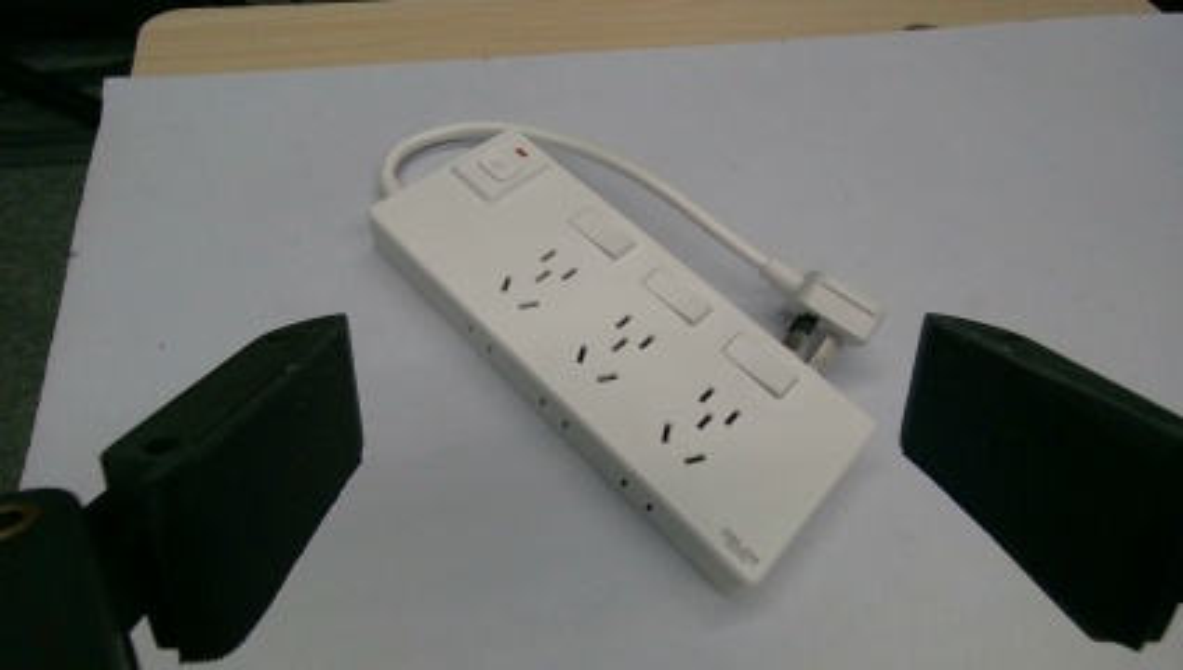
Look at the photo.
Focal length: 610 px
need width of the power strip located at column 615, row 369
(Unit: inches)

I'd estimate 3.5 in.

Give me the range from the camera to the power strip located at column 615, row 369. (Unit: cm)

The power strip located at column 615, row 369 sits about 23.3 cm away.

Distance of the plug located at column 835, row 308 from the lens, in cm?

Approximately 25.0 cm.

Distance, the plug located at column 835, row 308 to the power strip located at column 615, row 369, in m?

It's about 0.096 m.

